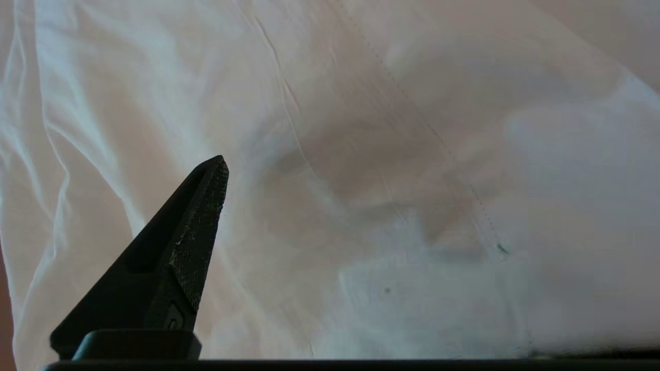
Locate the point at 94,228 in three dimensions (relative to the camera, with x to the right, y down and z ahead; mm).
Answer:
(-174, 30, 244)

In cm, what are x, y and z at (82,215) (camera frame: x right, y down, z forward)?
(-18.4, 2.1, 24.6)

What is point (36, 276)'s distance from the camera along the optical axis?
10.49 inches

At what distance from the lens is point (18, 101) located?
0.876ft

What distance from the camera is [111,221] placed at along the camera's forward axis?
23.8cm

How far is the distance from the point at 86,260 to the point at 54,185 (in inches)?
2.52

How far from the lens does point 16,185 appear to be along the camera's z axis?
0.28 m

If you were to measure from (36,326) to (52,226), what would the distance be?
83 mm

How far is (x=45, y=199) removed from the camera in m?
0.26

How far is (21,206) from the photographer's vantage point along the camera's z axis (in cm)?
27.7

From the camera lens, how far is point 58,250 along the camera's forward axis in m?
0.26

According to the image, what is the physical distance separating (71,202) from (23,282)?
0.308ft

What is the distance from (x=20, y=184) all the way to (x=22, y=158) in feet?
0.07

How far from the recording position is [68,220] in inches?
9.91

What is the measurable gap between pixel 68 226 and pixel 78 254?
2.2 cm

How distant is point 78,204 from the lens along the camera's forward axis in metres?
0.24

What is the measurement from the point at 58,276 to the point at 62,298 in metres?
0.02

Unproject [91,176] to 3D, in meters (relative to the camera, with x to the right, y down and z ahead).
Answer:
(-0.169, -0.007, 0.234)
